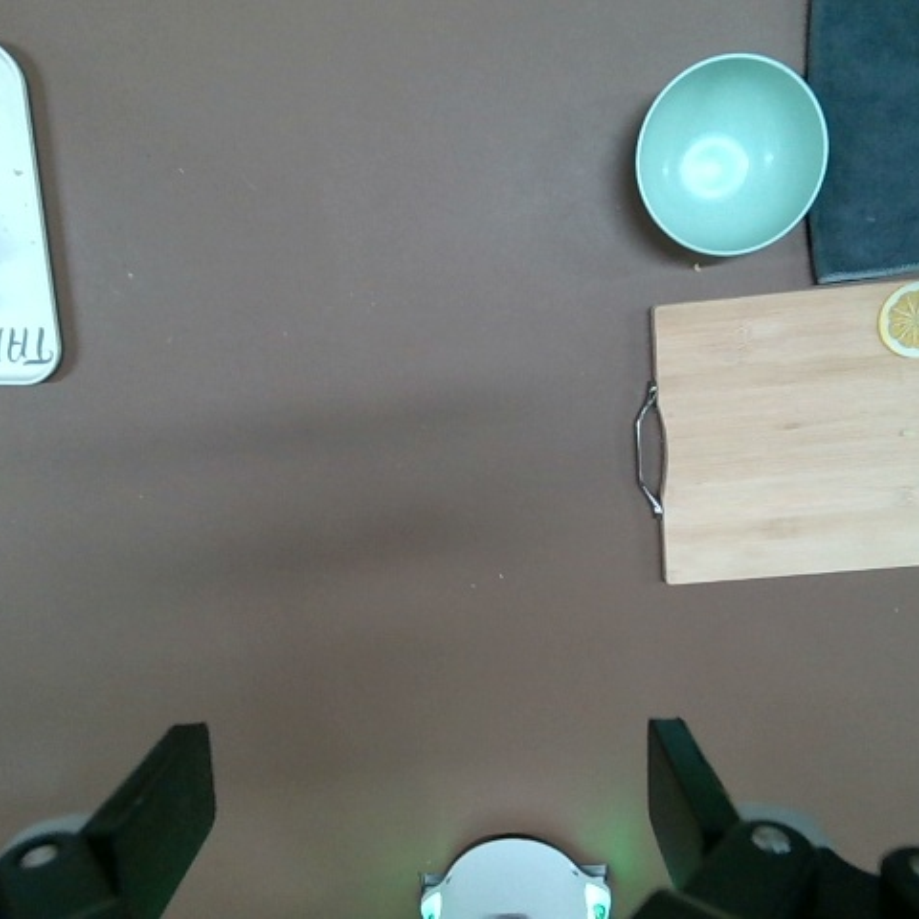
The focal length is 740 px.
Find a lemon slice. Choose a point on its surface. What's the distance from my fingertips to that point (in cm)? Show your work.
Where the fingertips would meet: pixel (432, 732), depth ≈ 16.4 cm
Lemon slice: pixel (918, 320), depth ≈ 57.4 cm
Ahead = object depth - fingertip depth = 57.4 - 16.4 = 41.0 cm
Right of the fingertips ≈ 35.2 cm
Down from the fingertips ≈ -17.1 cm
Total distance = √(ahead² + right² + down²) = √(41.0² + 35.2² + (-17.1)²) = 56.7 cm
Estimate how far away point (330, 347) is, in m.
0.61
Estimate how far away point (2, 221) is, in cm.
59.6
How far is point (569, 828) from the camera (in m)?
0.71
